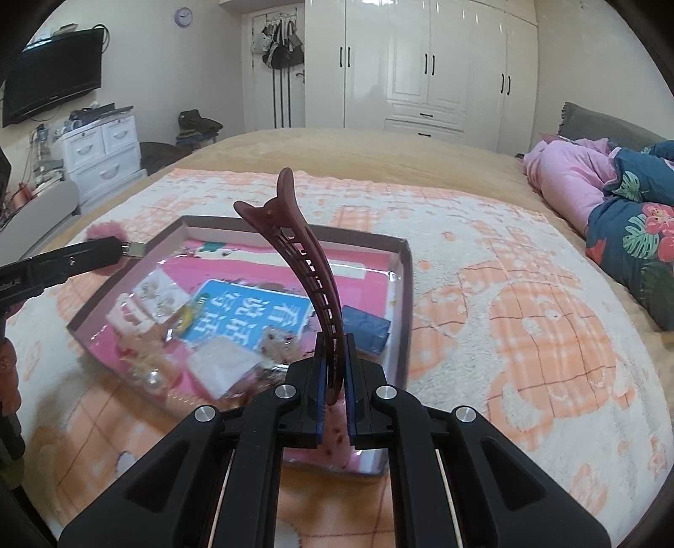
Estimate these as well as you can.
### I want the one farther from the camera, pixel <551, 248> or pixel <357, 105>.
A: pixel <357, 105>
B: pixel <551, 248>
A

### I want to know how far pixel <249, 334> is from the camera.
A: 13.4 centimetres
B: 20.5 centimetres
B

### What depth would a depth sensor at the camera report for pixel <145, 288>?
A: 8.7 centimetres
B: 20.2 centimetres
C: 5.7 centimetres
D: 13.3 centimetres
B

### Say which is nearer to the lens: pixel <173, 154> or pixel <267, 467>.
A: pixel <267, 467>
B: pixel <173, 154>
A

### Need depth of pixel <292, 84> from the camera.
A: 988.6 centimetres
B: 487.1 centimetres
C: 118.2 centimetres
D: 240.0 centimetres
D

### Checking: how far is pixel <145, 288> from pixel <292, 84>?
A: 318.1 centimetres
B: 157.8 centimetres
C: 641.2 centimetres
A

